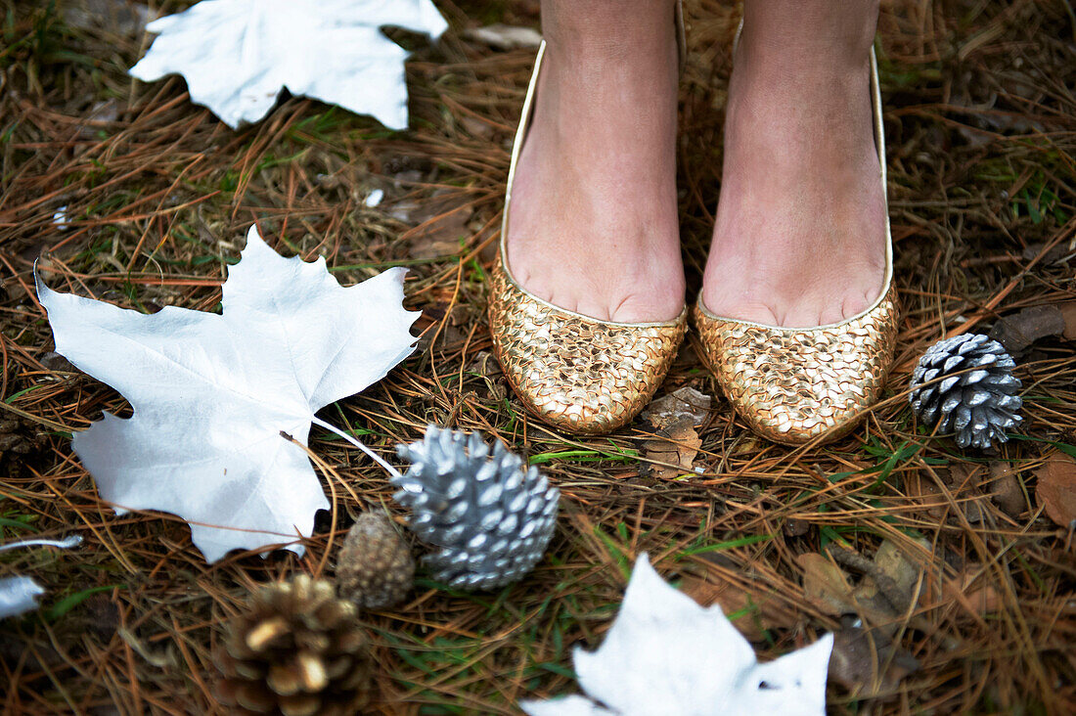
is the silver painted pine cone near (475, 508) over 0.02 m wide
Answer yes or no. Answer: yes
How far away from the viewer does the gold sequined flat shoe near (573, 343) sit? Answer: That's 37.8 cm.
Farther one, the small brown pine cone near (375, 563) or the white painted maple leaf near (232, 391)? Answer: The white painted maple leaf is the farther one.
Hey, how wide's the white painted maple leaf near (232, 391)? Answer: 14.1 cm or so.
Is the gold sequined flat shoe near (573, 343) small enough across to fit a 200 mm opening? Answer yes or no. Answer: yes
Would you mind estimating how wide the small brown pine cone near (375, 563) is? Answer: roughly 2.7 cm
